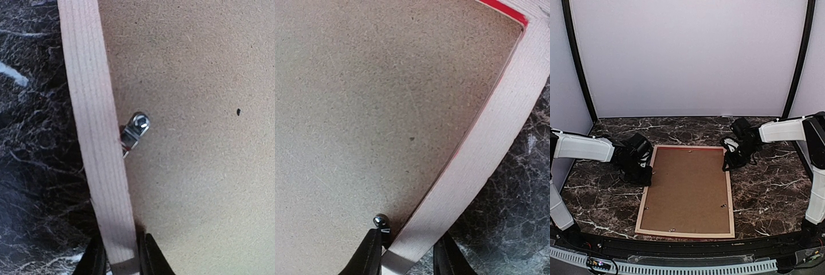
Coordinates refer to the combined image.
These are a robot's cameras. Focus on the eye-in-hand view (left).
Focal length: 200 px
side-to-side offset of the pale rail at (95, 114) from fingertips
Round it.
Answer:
Left 1 centimetre.
